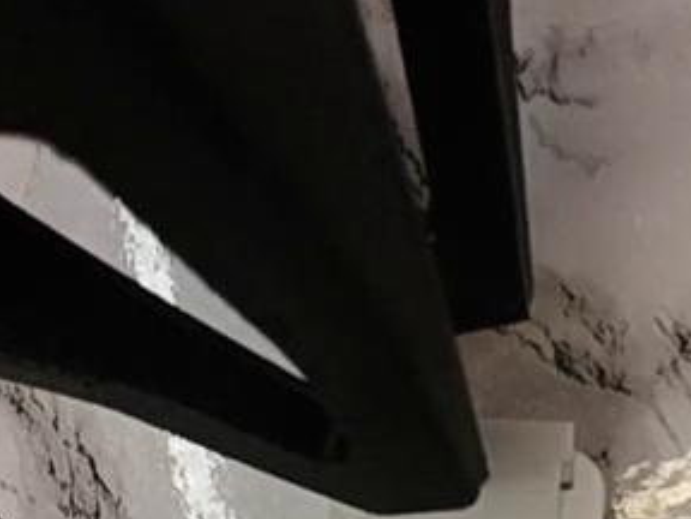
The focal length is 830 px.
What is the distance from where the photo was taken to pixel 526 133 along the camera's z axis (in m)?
0.131

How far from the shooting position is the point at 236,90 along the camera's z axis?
0.038 meters

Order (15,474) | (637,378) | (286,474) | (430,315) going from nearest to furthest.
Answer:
(430,315) → (286,474) → (637,378) → (15,474)

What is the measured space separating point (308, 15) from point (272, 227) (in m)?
0.012

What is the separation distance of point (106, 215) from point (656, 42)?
0.331ft

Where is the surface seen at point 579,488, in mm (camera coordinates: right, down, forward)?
(28, 28, 95)

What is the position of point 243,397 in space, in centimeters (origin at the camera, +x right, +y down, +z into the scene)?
(-1.0, 1.3, 7.7)

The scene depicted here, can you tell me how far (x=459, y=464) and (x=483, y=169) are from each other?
0.032 meters

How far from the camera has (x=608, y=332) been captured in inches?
4.70

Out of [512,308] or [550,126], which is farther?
[550,126]

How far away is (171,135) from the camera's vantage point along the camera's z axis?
3.9 centimetres

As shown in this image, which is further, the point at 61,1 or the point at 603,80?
the point at 603,80

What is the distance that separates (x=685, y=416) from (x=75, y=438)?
0.330 feet

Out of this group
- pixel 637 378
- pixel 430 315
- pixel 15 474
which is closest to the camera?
pixel 430 315

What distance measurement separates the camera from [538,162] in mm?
129

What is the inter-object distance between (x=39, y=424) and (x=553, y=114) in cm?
10.3

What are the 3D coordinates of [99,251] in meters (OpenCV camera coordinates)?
(-0.044, -0.002, 0.145)

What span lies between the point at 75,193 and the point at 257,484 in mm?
64

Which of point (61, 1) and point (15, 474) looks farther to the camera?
point (15, 474)

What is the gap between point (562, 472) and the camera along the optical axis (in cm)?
9.6

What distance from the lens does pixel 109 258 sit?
144 millimetres

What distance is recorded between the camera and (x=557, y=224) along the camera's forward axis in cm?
12.6

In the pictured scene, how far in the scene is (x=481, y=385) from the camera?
12.2 cm
